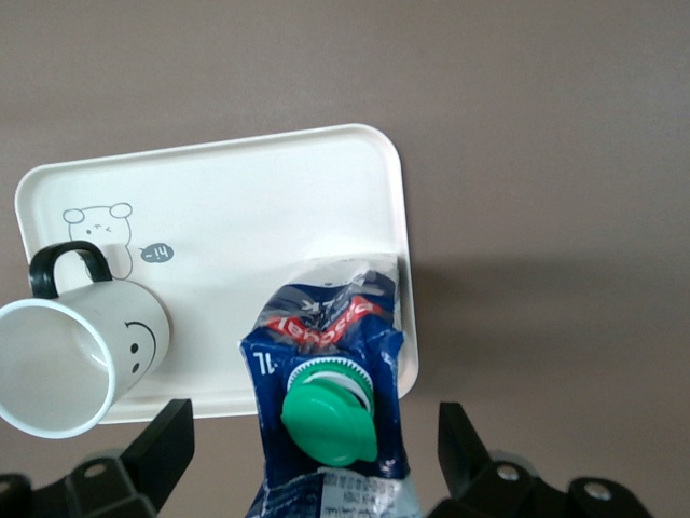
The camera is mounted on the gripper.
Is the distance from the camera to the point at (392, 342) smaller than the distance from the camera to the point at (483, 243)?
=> Yes.
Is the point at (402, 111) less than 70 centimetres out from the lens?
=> Yes.
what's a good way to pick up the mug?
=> grip it gently by the black handle
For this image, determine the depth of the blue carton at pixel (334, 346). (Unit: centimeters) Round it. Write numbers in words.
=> Fifteen centimetres.
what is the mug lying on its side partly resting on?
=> the white tray
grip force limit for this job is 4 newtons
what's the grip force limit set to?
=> 4 newtons
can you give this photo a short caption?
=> tipped mug and carton by a gripper
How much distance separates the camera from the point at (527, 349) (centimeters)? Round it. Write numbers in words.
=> Thirty-three centimetres.
